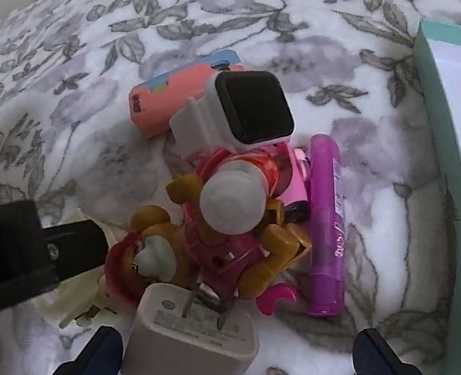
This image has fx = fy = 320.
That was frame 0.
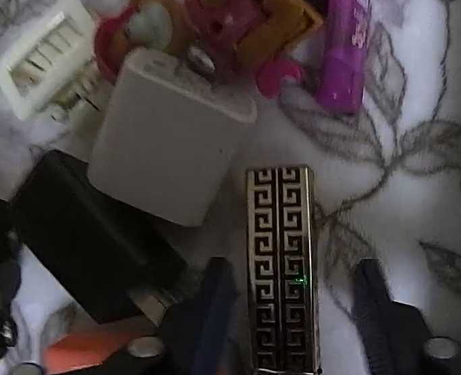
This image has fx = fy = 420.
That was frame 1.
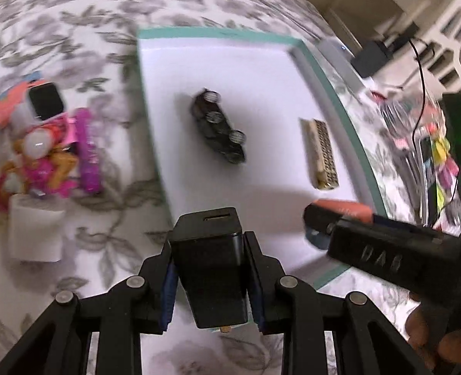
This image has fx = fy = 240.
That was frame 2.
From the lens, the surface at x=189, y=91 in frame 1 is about 11.4 centimeters away.
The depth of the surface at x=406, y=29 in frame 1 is 14.2 centimeters.
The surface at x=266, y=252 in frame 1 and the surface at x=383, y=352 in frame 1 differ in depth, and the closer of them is the surface at x=383, y=352 in frame 1.
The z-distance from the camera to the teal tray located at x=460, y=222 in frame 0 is 10.3 centimeters.
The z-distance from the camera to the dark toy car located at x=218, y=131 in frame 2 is 19.0 centimeters.
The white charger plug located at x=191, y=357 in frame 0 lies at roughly 8.8 centimeters from the camera.
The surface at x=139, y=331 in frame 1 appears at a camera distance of 14.2 centimeters.
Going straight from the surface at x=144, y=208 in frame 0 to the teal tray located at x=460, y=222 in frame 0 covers 13.2 centimeters.
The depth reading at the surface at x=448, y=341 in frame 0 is 9.8 centimeters.
